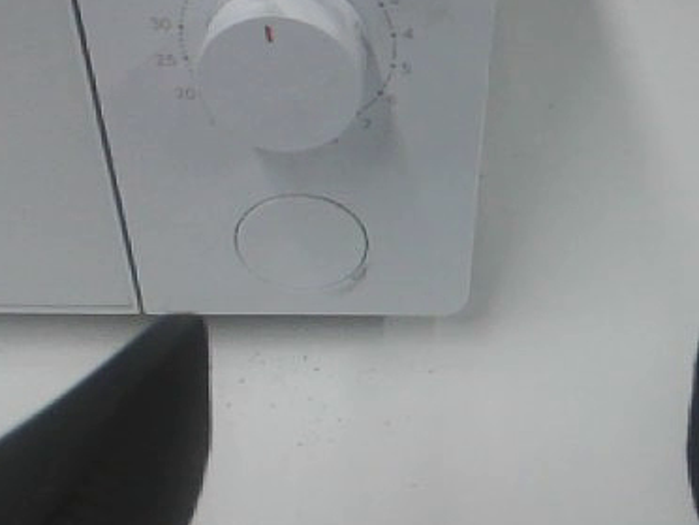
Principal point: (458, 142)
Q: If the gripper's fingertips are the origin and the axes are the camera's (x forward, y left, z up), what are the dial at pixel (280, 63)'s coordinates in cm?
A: (7.5, 3.7, 4.7)
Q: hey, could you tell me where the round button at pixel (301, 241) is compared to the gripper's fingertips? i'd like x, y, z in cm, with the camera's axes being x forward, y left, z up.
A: (12.5, 4.1, 0.5)
